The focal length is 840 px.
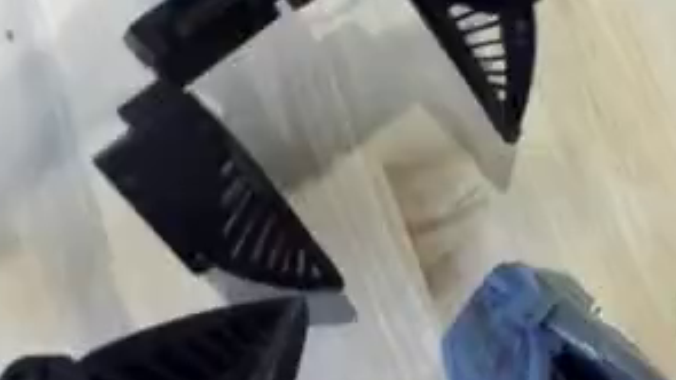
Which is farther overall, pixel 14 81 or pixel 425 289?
pixel 14 81

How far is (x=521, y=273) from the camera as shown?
360mm

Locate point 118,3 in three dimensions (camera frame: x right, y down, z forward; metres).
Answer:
(-0.110, -0.095, 0.465)

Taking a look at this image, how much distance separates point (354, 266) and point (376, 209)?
32mm

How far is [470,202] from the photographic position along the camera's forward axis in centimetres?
42.5

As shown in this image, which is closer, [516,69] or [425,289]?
[516,69]

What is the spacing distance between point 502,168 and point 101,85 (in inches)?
8.09

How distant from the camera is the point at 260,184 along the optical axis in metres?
0.32

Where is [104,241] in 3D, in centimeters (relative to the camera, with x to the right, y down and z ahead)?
(-10.9, 2.5, 42.5)

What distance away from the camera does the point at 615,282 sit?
0.41m

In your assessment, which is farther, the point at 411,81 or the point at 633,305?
the point at 411,81

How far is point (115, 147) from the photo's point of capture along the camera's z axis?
0.981ft

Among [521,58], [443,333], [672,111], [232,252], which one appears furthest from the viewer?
[672,111]

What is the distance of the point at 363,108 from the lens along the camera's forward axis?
1.454 ft

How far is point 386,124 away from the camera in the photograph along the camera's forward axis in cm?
44.0

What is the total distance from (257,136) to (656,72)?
21.7 centimetres

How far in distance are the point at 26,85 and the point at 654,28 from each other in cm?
32.9

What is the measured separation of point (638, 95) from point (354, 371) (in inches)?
8.37

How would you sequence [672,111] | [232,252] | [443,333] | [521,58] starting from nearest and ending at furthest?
[232,252] → [521,58] → [443,333] → [672,111]

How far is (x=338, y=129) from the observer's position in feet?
1.44

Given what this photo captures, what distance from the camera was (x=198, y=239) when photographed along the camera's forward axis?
0.31 m

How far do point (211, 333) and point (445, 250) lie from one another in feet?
0.87

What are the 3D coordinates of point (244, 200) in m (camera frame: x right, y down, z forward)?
(-0.033, 0.004, 0.314)
